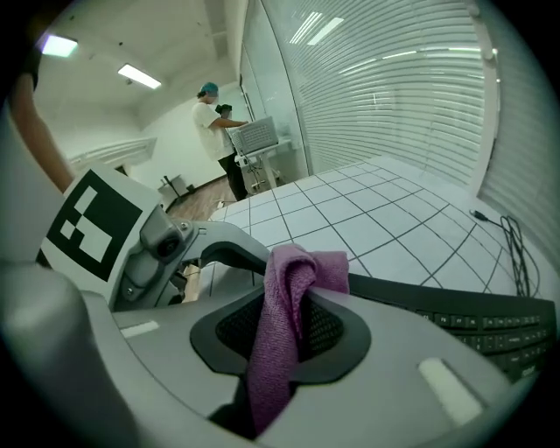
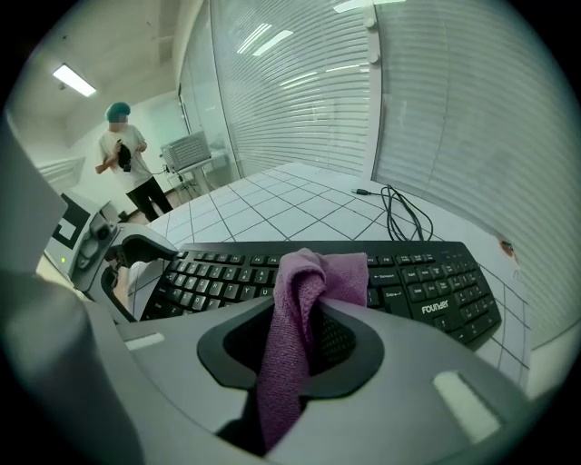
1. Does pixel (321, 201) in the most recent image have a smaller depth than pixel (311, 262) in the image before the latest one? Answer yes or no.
No
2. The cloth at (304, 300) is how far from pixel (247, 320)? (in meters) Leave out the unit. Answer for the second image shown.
0.039
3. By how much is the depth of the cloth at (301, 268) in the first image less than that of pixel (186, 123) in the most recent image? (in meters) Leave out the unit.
2.351
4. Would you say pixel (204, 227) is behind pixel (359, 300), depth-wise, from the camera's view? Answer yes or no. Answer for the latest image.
Yes
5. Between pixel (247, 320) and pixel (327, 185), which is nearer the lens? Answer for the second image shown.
pixel (247, 320)
